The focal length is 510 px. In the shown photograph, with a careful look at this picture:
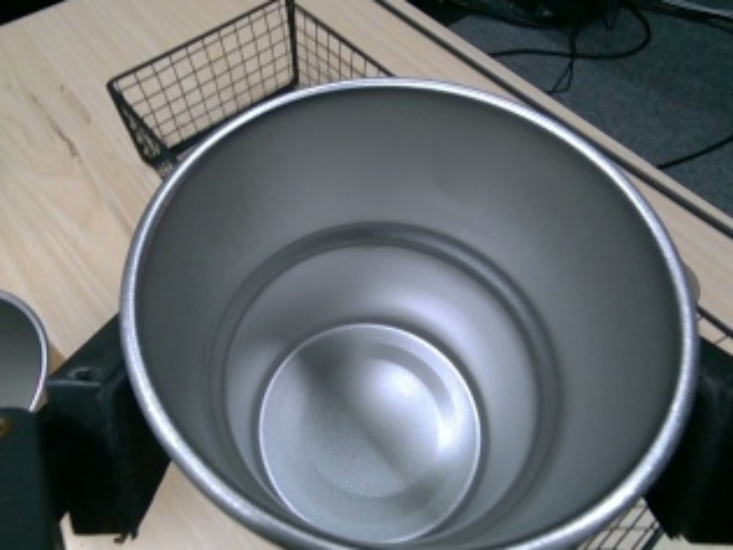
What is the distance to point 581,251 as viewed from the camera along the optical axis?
0.288ft

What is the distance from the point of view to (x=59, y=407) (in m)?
0.063

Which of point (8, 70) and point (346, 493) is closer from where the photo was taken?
point (346, 493)

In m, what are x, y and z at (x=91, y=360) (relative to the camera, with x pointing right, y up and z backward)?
(-0.038, -0.012, -0.068)

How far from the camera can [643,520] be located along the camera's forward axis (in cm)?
27.0

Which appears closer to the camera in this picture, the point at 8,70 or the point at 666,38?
the point at 8,70

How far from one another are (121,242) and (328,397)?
0.276 metres

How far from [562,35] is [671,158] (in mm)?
514

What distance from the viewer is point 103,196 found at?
14.07 inches

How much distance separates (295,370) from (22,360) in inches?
7.29

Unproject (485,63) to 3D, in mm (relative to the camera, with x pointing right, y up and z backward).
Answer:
(104, 186, -449)

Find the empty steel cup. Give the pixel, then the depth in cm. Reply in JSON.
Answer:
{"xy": [411, 321], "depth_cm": 12.3}

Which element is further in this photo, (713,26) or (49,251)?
(713,26)

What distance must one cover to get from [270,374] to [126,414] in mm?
52

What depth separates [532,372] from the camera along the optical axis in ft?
0.326

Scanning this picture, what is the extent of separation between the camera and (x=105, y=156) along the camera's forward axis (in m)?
0.376

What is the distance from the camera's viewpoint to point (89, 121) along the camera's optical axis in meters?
0.393

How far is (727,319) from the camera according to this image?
13.18 inches
